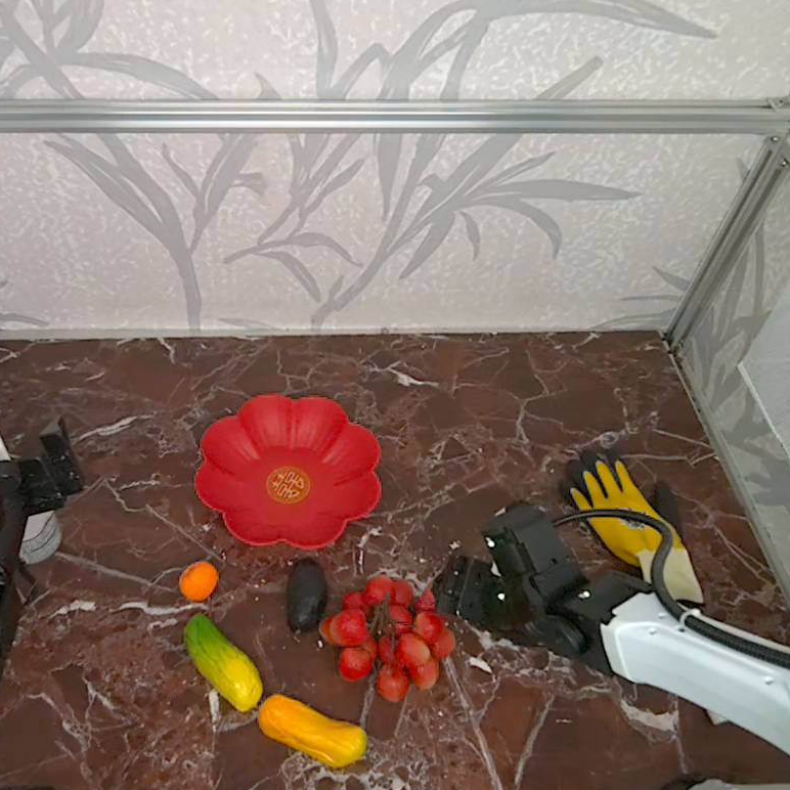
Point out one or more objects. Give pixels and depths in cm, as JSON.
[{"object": "yellow orange fake squash", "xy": [338, 741], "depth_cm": 80.0}, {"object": "dark fake avocado", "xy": [307, 581], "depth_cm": 92.6}]
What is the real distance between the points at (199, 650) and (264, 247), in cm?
60.2
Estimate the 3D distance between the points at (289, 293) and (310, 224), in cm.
13.6
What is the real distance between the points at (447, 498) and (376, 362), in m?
0.27
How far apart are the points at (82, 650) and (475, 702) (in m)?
0.47
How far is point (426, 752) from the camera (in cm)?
83.4
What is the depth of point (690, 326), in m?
1.24
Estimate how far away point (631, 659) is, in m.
0.60
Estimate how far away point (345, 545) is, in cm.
99.5
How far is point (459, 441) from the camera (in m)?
1.11
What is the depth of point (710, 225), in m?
1.13
